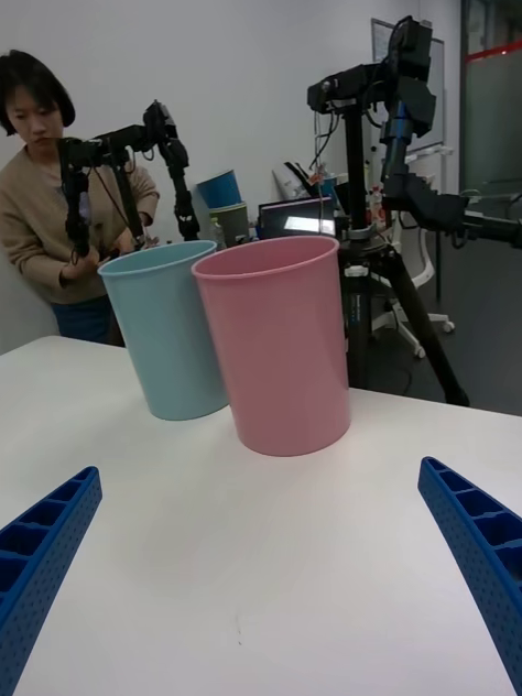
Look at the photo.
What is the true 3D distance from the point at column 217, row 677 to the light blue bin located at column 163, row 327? 37.3 cm
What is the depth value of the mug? not in view
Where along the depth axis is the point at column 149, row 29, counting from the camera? 185.8 cm
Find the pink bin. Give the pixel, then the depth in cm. column 278, row 345, 43.8 cm
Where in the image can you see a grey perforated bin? not found
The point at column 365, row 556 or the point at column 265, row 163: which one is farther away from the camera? the point at column 265, row 163
